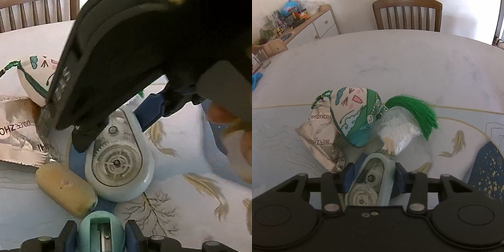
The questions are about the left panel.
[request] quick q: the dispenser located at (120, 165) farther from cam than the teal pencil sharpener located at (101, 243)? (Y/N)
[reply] Y
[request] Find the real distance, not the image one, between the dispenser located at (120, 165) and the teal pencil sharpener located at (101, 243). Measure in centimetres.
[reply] 6
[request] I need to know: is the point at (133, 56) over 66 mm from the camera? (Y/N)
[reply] Y
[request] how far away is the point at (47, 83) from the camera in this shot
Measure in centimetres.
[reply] 20
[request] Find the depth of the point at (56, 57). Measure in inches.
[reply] 15
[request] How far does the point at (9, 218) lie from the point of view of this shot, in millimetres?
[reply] 161
